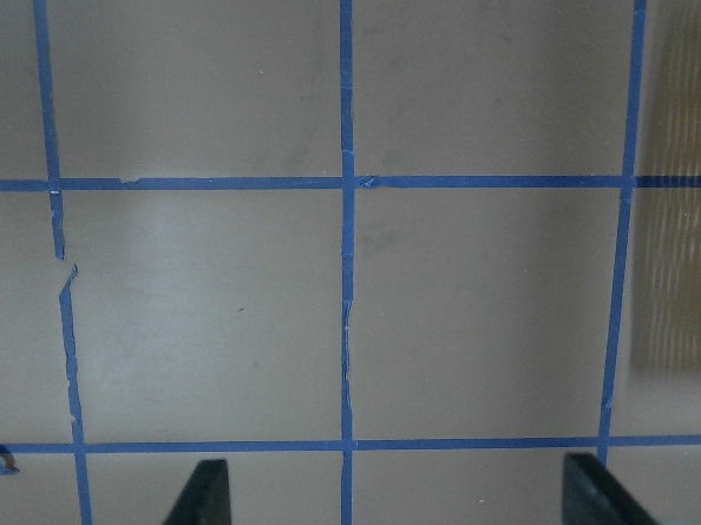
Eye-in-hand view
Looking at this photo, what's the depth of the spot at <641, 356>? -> roughly 48.6 centimeters
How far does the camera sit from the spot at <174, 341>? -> roughly 48.0 centimeters
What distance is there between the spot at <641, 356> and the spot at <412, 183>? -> roughly 26.0 centimeters
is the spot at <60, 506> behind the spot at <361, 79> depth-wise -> yep
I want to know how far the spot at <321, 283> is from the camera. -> roughly 47.1 centimeters
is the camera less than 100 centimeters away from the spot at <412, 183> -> yep
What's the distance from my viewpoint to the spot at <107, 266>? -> roughly 46.7 centimeters
